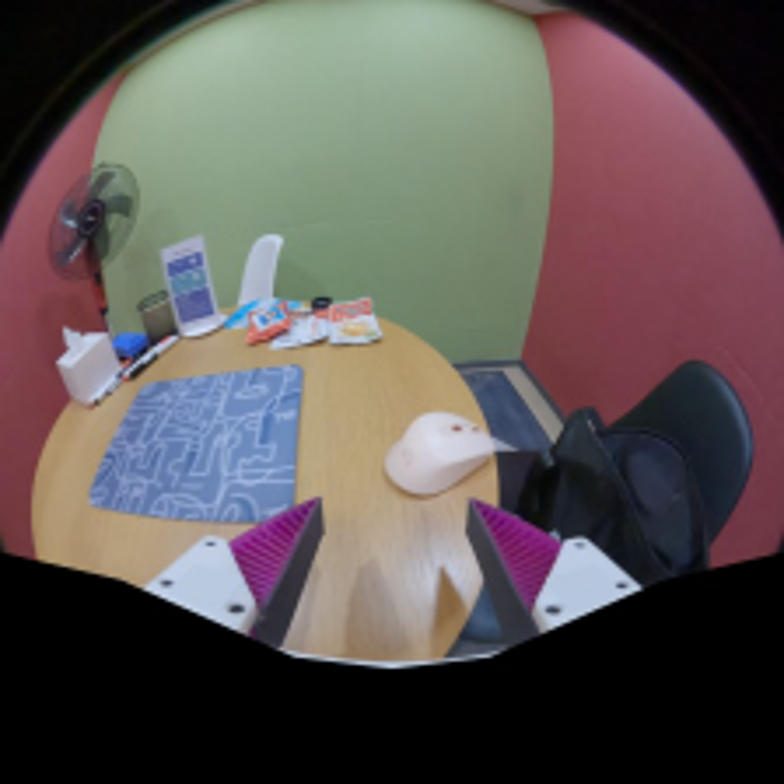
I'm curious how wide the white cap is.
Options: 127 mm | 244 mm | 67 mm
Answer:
67 mm
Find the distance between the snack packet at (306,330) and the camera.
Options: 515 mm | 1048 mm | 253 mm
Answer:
515 mm
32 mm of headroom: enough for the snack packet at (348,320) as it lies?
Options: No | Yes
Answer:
Yes
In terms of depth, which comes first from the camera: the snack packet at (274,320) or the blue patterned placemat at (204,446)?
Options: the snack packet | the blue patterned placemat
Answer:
the blue patterned placemat
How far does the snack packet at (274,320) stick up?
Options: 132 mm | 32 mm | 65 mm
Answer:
32 mm
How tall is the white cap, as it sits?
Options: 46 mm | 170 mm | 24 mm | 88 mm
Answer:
46 mm
